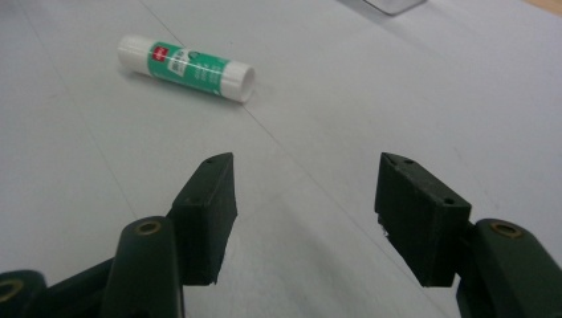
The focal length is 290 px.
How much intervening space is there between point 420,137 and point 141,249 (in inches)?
7.11

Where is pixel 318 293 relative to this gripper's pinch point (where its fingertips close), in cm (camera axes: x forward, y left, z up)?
(2.4, -0.9, -5.8)

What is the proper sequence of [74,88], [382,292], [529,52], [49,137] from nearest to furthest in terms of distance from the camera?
[382,292]
[49,137]
[74,88]
[529,52]

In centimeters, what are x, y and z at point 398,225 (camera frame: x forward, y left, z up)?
(8.4, -3.4, -2.0)

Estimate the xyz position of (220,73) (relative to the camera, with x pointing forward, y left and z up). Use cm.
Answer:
(18.6, 3.8, 5.5)

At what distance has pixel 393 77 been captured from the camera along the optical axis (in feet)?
0.721

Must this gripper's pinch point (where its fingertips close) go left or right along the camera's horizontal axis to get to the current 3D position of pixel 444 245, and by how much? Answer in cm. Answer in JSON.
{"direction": "right", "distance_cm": 3.1}

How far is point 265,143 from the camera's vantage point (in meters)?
0.184

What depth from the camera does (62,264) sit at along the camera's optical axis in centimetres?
14.2

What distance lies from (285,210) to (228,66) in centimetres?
9.9

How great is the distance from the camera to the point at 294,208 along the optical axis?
160 millimetres

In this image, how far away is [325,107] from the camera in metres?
0.202

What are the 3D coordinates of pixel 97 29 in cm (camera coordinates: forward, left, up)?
(24.8, 15.9, 11.2)

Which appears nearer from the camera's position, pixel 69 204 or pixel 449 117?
pixel 69 204

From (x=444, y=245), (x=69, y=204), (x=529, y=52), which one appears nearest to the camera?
(x=444, y=245)

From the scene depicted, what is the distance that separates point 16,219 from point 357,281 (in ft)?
0.598

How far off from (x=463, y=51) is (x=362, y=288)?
21.6cm

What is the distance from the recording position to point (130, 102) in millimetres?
201

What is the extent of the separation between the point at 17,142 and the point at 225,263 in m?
0.158

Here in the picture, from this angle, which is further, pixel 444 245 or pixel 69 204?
pixel 69 204

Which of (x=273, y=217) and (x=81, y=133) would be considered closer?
(x=273, y=217)

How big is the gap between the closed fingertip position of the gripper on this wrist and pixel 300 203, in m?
0.053

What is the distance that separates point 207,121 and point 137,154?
48 mm

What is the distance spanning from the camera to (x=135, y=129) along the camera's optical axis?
7.44 inches

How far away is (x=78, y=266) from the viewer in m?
0.142

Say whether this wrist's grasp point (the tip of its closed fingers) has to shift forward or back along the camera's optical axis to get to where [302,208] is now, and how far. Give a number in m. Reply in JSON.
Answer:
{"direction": "forward", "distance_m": 0.048}

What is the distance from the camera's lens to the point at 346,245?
0.150 meters
